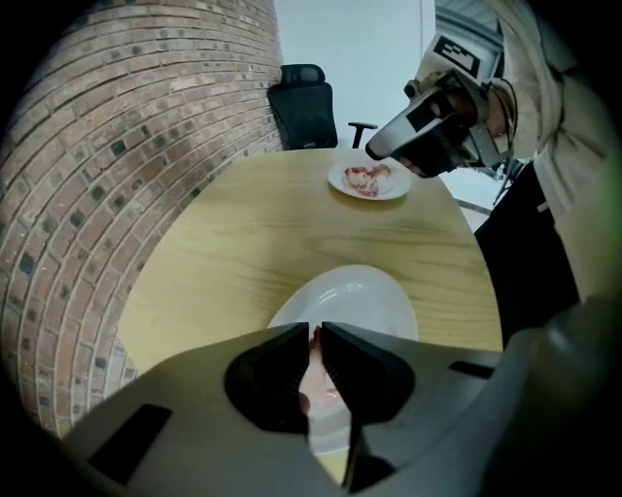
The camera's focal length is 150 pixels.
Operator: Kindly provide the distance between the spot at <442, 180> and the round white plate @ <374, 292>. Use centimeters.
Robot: 32.2 cm
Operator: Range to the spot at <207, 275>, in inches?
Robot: 7.1 in
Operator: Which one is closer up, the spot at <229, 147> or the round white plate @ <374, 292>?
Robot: the round white plate @ <374, 292>
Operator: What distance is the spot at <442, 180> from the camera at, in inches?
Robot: 9.6 in
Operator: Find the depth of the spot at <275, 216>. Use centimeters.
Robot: 22.8 cm
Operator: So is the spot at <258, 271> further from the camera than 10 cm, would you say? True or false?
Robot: true
